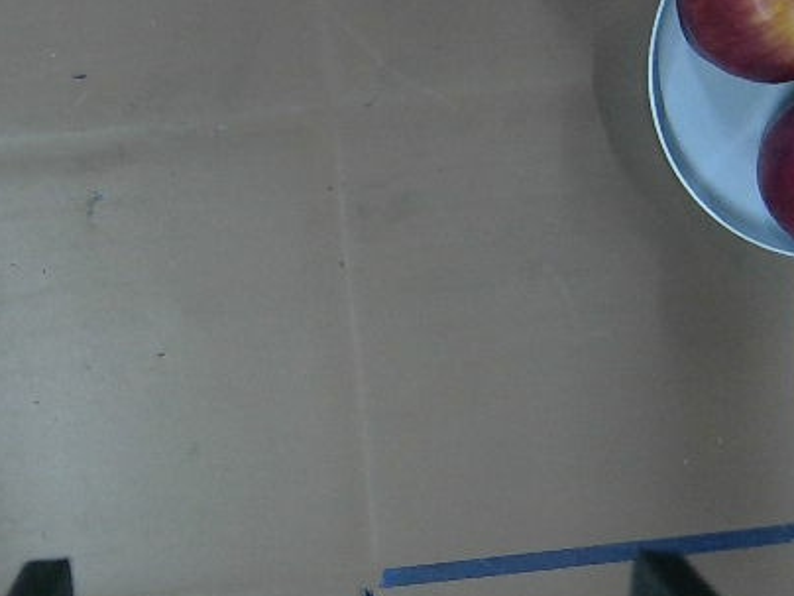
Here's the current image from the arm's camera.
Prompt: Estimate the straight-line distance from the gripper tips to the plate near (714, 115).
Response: 0.362 metres

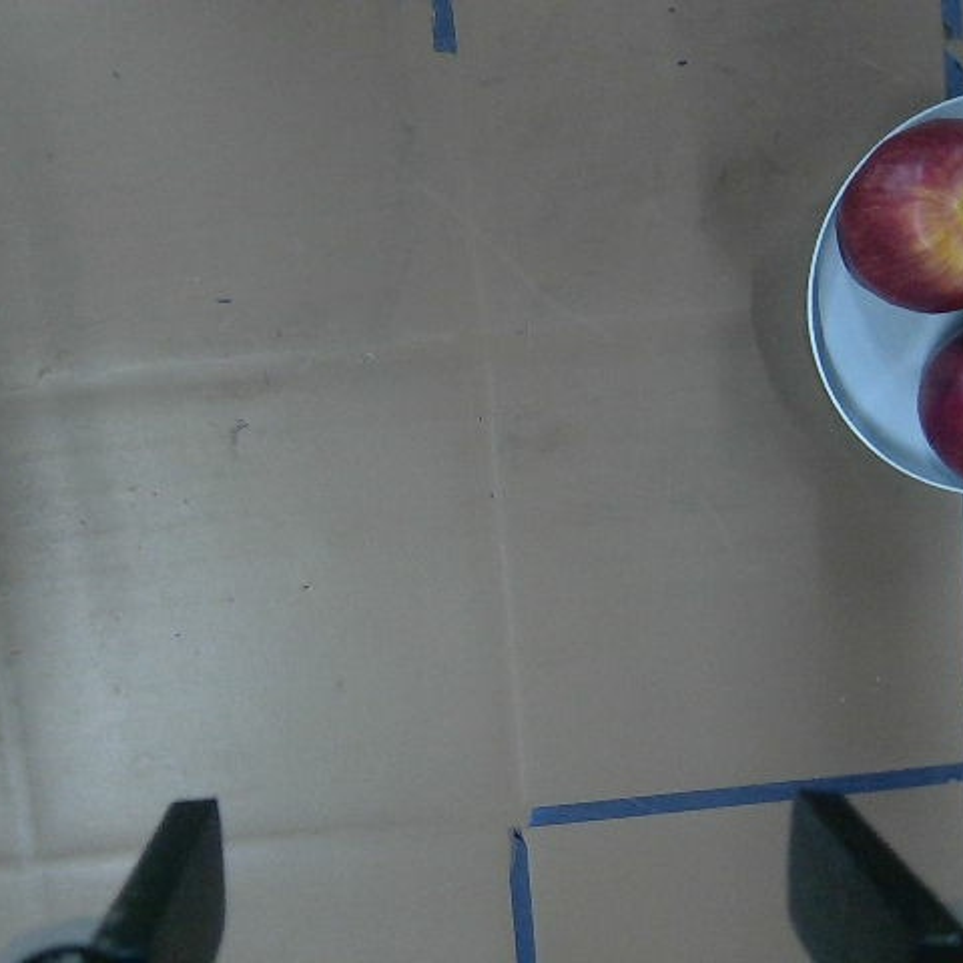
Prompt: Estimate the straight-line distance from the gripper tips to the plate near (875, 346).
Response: 0.360 metres

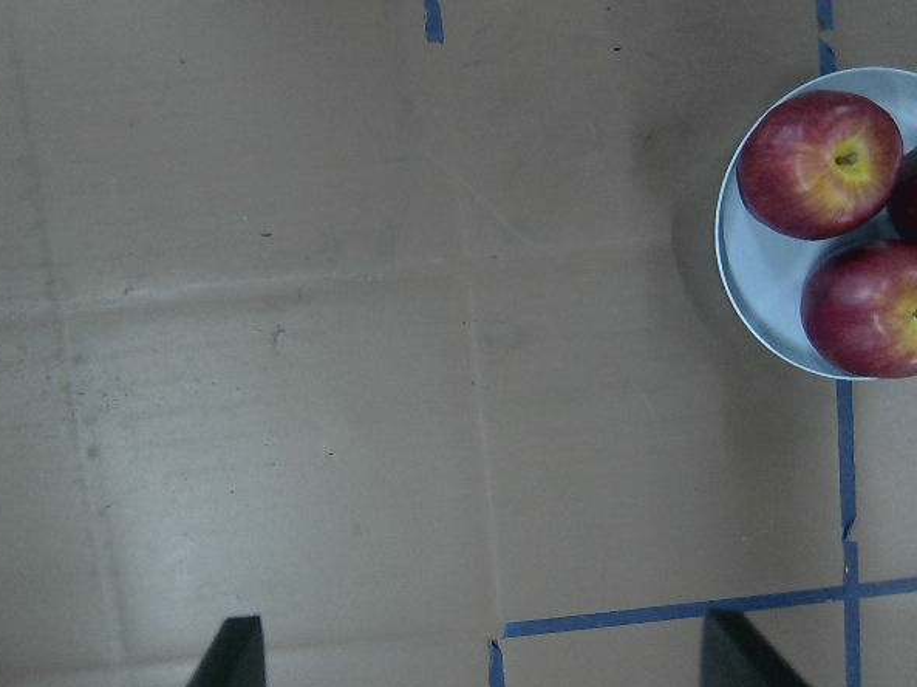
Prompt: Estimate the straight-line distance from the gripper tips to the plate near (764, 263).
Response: 0.361 metres

